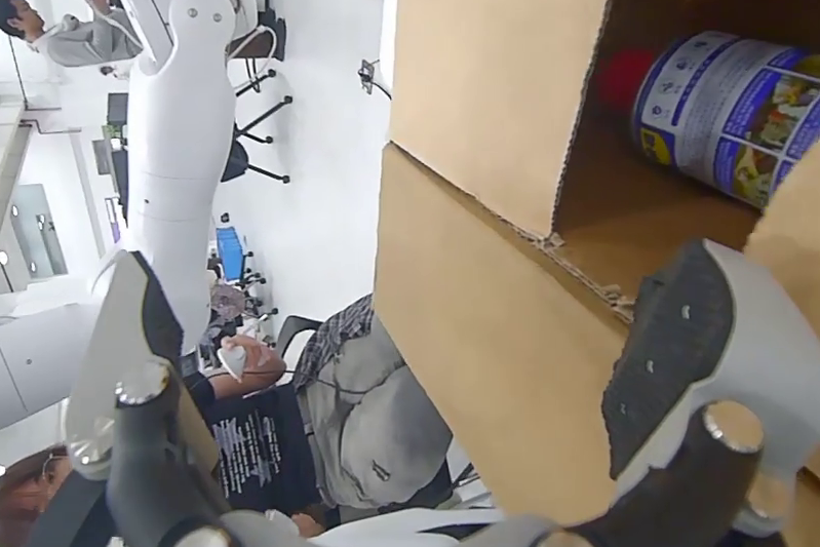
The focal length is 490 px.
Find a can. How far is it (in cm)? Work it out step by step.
Pixel: (723, 115)
Edge pixels: (685, 173), (744, 39)
Span in the image = sqrt((744 - 685)^2 + (173 - 39)^2) = 146 px
Real span ≈ 6.1 cm
Depth = focal length * real span / span in the image = 490 * 6.1 / 146 = 20.5 cm
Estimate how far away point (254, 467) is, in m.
1.041
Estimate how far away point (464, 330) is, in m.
0.225
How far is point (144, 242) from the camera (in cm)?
44.6
